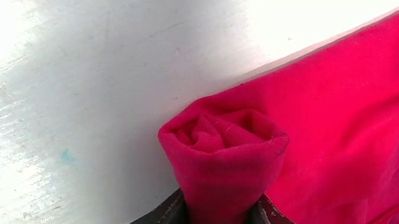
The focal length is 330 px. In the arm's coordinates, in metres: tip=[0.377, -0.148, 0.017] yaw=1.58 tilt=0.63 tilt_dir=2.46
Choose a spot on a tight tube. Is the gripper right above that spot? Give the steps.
Tight tube: pixel (224, 149)
Where the gripper would land: (219, 193)
Error right in the image: about -0.001 m
Error up in the image: about 0.025 m
Image right, in the arm's axes = (cos(yaw), sin(yaw)) = (cos(1.58), sin(1.58)) = (-0.009, 1.000)
Image up, in the arm's axes = (-sin(yaw), cos(yaw)) = (-1.000, -0.009)
Move = error right * image right + error up * image up = -0.001 * (-0.009, 1.000) + 0.025 * (-1.000, -0.009) = (-0.025, -0.001) m
New position = tip + move = (0.377, -0.148) + (-0.025, -0.001) = (0.352, -0.149) m
Distance to move = sqrt((-0.025)^2 + (-0.001)^2) = 0.025 m
Lined up (within 0.02 m)? 0.025 >= 0.02, so no
